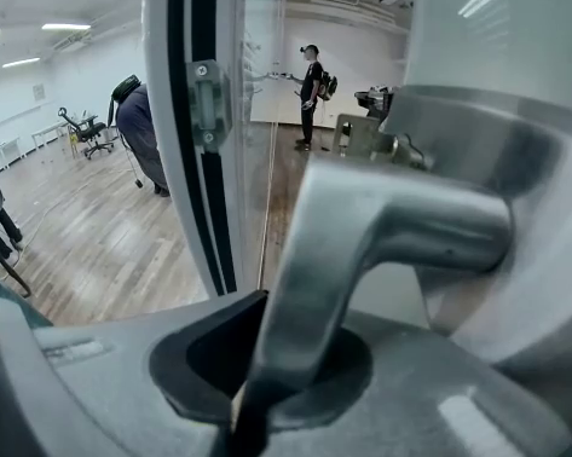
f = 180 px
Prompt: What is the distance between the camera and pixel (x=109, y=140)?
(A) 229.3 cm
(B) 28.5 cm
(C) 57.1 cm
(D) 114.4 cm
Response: (A) 229.3 cm

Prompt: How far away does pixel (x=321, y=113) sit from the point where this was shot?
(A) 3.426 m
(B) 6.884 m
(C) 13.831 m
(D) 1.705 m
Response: (A) 3.426 m

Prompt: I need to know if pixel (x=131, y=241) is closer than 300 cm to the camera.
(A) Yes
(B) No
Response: (A) Yes

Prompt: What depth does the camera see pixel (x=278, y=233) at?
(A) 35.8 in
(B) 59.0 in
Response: (B) 59.0 in

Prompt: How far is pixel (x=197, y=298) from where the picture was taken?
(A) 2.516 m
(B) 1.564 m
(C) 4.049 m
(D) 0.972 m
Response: (D) 0.972 m

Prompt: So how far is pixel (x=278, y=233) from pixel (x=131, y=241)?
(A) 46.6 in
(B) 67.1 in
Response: (A) 46.6 in

